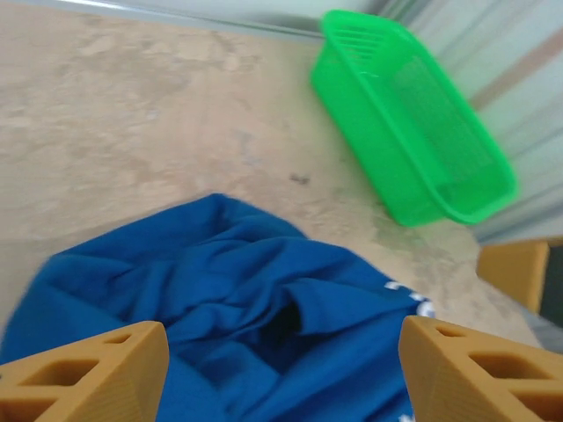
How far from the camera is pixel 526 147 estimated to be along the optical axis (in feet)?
1.894

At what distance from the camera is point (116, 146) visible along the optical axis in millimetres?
351

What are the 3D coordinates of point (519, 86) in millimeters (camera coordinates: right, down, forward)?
(406, -206, 570)

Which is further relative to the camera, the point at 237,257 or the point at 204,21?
the point at 204,21

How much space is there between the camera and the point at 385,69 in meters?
0.673

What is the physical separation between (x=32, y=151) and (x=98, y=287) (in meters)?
0.150

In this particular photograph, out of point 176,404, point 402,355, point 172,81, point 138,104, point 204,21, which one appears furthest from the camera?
point 204,21

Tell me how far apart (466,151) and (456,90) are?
0.112m

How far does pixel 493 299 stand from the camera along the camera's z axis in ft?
1.789

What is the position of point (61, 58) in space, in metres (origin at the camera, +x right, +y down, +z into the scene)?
(-0.234, -0.162, 0.366)

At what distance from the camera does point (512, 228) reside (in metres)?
0.615

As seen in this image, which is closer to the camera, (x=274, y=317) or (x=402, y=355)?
(x=402, y=355)

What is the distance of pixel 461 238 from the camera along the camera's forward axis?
579 millimetres

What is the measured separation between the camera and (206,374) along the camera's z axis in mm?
211

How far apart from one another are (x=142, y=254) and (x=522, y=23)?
66.9 cm

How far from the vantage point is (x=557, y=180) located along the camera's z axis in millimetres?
554

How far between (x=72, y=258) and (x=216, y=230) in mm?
128
